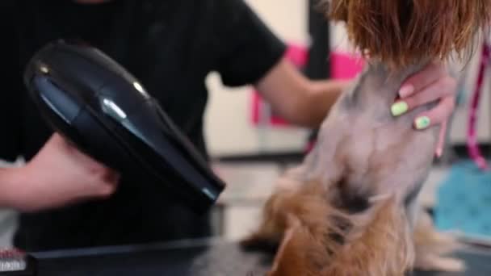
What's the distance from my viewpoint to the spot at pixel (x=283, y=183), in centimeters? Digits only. 117.7
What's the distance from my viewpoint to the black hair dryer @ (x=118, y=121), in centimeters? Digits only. 104.3
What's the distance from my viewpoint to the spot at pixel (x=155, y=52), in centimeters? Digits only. 131.7
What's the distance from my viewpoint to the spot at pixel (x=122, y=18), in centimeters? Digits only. 129.8
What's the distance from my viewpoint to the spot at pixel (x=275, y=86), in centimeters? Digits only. 140.6
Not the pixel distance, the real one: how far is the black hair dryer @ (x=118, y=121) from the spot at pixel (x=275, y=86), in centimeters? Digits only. 40.3
